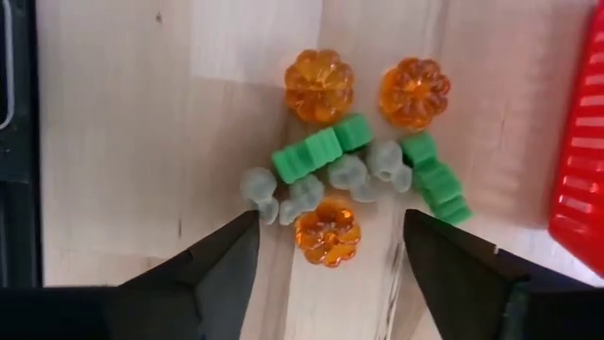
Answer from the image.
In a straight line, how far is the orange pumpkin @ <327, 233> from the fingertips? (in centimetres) 0.6
